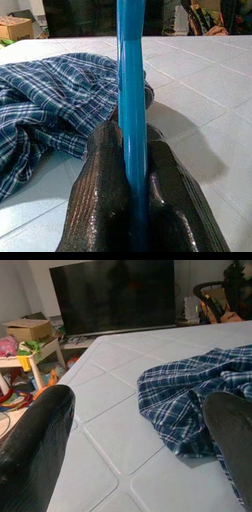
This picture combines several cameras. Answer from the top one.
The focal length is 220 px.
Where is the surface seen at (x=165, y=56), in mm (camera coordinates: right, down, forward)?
(87, -153, 501)

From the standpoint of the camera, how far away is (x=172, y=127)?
0.282m

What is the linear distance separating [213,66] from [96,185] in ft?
1.472

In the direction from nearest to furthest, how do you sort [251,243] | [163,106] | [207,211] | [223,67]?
[207,211] → [251,243] → [163,106] → [223,67]

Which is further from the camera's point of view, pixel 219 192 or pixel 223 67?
pixel 223 67

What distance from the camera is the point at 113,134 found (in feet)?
0.246

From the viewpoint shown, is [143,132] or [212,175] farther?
[212,175]

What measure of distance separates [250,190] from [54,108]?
188 millimetres

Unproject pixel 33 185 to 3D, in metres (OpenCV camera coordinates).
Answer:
(-0.088, 0.056, 0.204)

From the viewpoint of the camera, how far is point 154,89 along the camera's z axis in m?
0.372

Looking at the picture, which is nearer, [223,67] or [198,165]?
[198,165]

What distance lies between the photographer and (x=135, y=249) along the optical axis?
0.062 m

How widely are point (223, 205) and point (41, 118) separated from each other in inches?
6.90

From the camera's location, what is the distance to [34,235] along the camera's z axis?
0.167 meters

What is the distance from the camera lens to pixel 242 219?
0.592 ft

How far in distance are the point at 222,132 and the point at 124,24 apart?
0.762 ft

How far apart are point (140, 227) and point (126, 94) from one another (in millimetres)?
39

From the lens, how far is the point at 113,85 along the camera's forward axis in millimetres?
226

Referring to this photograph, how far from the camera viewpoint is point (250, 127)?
280 mm

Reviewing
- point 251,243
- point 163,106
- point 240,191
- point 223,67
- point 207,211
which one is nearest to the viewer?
point 207,211

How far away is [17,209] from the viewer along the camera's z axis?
185 mm

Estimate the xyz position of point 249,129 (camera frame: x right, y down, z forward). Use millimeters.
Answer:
(146, 4, 278)

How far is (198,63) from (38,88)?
0.350 meters
